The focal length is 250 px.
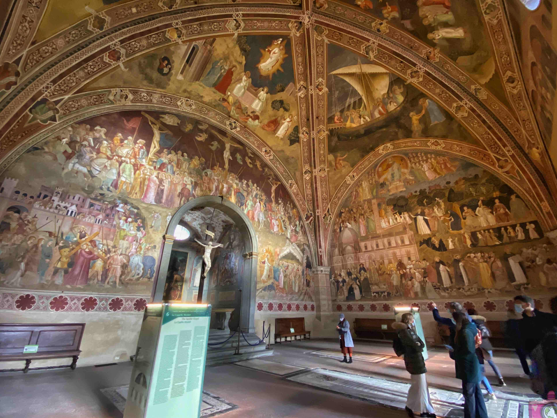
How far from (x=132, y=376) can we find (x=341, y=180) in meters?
12.1

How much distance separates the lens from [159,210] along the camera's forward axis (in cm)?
836

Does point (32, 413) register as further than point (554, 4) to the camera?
Yes

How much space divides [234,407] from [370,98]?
1119cm

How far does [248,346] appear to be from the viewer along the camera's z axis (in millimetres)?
7881

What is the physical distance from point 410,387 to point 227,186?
8.94 m

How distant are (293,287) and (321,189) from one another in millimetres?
5275

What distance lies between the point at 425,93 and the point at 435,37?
1.96 m

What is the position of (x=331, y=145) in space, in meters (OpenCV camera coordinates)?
(2.69, -3.16, 12.34)

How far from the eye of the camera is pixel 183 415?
2511mm

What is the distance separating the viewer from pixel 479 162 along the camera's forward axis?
31.4 ft

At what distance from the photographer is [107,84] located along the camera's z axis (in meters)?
7.68

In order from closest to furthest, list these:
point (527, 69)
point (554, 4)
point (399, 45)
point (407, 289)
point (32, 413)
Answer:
1. point (554, 4)
2. point (32, 413)
3. point (527, 69)
4. point (399, 45)
5. point (407, 289)

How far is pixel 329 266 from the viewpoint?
13.1 metres

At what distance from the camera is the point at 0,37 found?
5.16 metres

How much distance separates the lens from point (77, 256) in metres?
6.54

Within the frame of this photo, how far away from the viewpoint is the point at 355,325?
37.4 feet

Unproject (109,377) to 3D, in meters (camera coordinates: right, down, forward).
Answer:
(-3.51, 3.50, 5.13)

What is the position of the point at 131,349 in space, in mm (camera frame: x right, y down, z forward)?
(-4079, 3903, 6874)

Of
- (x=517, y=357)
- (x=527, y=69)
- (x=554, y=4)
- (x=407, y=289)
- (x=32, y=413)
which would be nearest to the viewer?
(x=554, y=4)

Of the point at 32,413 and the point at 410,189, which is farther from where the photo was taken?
the point at 410,189

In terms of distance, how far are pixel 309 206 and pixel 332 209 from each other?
1.25 m

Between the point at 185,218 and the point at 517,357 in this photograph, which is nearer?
the point at 517,357
